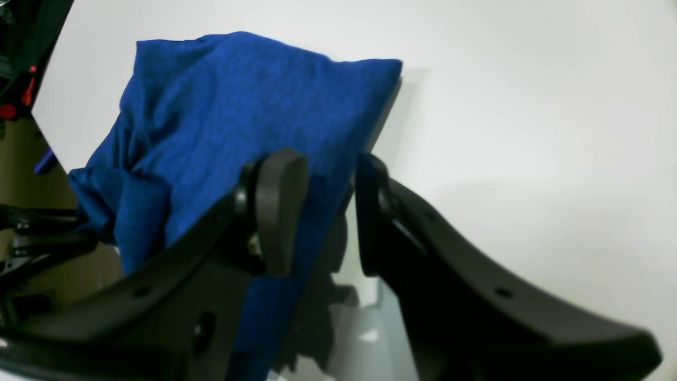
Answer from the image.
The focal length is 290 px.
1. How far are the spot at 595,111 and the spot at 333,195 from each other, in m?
approximately 0.119 metres
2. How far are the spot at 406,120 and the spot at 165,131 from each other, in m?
approximately 0.159 metres
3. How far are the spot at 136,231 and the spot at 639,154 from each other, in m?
approximately 0.252 metres
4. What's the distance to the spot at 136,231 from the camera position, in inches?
approximately 6.9 inches
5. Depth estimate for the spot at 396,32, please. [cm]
approximately 15.8 centimetres
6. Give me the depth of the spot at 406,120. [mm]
approximately 153 millimetres
